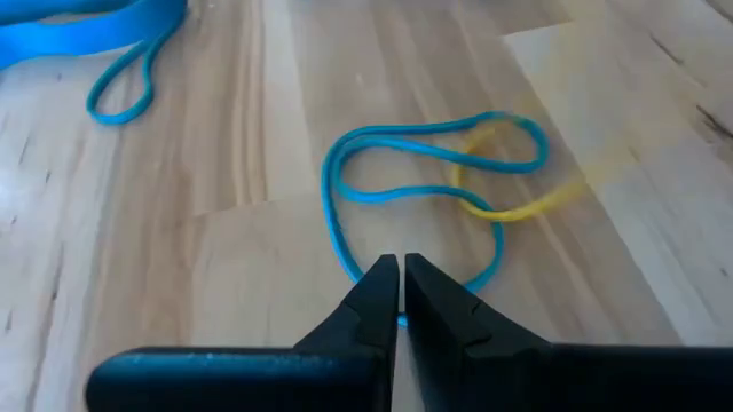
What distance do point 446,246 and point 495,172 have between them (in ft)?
0.146

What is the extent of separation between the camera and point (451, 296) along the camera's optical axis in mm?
77

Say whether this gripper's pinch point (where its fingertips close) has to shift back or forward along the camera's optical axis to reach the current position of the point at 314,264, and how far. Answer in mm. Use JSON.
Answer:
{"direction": "forward", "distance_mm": 45}

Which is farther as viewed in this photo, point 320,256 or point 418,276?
point 320,256

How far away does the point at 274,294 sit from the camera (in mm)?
149

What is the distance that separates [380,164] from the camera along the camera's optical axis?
0.177 meters

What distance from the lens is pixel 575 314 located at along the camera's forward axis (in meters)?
0.139

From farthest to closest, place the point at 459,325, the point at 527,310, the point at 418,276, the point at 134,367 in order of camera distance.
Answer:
1. the point at 527,310
2. the point at 418,276
3. the point at 459,325
4. the point at 134,367

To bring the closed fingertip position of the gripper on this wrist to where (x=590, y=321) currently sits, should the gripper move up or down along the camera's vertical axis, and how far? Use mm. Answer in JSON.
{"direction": "down", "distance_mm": 23}

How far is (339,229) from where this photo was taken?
160 mm

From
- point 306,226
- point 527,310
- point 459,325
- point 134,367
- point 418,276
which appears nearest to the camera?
point 134,367

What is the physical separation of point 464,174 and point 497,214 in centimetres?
2.5

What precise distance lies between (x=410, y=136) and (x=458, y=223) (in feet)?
0.173

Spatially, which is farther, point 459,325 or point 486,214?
point 486,214

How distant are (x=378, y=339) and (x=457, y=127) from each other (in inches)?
5.68

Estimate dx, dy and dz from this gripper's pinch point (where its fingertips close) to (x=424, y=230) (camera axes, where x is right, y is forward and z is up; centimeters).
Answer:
(1.4, 5.0, 1.0)

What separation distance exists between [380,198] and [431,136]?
44 millimetres

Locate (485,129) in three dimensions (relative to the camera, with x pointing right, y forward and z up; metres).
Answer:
(0.058, 0.184, 0.039)

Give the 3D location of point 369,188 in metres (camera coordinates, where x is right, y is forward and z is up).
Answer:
(0.000, 0.171, 0.010)

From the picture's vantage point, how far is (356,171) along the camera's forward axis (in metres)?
0.176

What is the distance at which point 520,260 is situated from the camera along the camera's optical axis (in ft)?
0.494

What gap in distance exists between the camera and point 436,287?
0.082 m

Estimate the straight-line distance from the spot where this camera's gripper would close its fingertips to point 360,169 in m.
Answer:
0.078

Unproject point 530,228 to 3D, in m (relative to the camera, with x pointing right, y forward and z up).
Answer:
(0.069, 0.157, -0.008)

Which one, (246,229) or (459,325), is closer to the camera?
(459,325)

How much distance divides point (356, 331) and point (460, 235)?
10.4cm

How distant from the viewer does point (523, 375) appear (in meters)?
0.041
